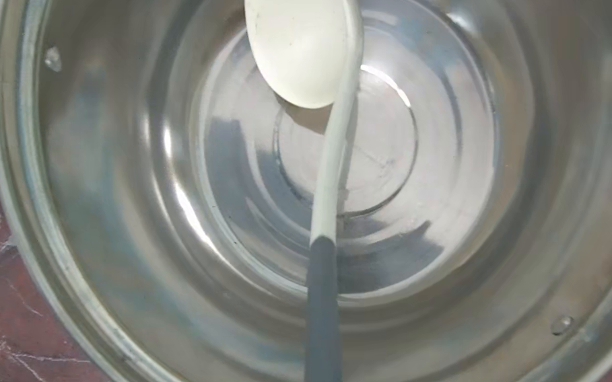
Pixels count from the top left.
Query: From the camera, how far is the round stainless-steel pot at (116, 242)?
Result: Around 20.1cm.
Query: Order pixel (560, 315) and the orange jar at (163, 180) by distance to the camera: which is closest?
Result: No orange jar in view.
